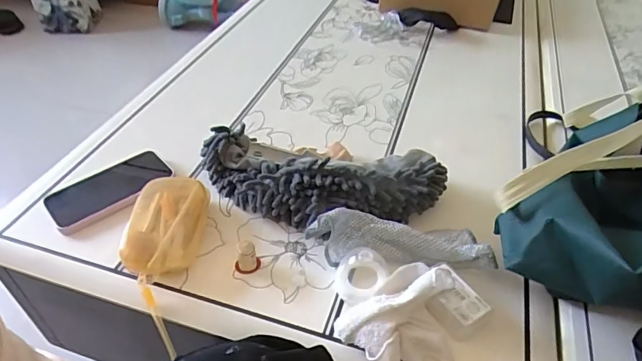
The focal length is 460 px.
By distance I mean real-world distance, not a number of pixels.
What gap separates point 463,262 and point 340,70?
499 mm

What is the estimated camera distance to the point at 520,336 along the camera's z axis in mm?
492

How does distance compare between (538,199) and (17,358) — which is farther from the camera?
(538,199)

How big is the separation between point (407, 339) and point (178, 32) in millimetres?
1851

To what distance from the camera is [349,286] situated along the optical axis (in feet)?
1.664

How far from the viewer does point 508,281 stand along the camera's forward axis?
52.9 centimetres

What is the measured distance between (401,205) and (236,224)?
21.3 cm

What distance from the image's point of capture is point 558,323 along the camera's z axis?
508 mm

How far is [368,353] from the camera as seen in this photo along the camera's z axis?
1.439ft

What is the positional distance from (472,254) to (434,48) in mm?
638

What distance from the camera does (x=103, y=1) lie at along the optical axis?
211.5 centimetres

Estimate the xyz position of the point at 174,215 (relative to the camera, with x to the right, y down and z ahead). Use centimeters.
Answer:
(-18.2, 4.3, 56.6)

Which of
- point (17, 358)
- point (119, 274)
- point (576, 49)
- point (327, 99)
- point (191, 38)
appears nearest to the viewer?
point (17, 358)

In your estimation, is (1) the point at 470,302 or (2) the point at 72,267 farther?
(2) the point at 72,267

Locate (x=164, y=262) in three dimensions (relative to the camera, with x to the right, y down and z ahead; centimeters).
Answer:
(-18.1, 9.5, 53.0)

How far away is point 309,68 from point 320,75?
32 millimetres

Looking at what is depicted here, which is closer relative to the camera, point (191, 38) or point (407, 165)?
point (407, 165)

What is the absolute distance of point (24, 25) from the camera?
79.76 inches

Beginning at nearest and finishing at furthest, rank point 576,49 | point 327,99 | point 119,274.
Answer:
point 119,274
point 327,99
point 576,49

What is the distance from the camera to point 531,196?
18.40 inches

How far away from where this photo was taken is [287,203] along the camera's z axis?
1.885 feet

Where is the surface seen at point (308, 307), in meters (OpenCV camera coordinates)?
(-0.014, 0.141, 0.510)

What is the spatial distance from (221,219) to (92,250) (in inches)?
6.26
